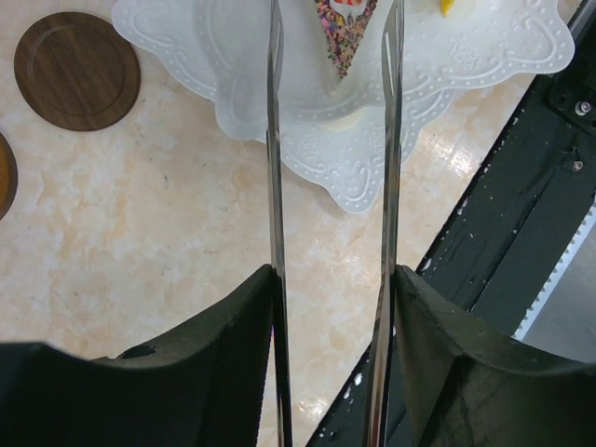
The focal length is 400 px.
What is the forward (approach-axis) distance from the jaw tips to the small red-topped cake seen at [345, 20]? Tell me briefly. Approximately 4.1 inches.
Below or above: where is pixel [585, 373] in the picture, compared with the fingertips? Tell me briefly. In the picture, pixel [585, 373] is below the fingertips.
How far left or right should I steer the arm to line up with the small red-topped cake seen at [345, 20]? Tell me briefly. Around 0.2 inches right.
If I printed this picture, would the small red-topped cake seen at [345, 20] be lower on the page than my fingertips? No.
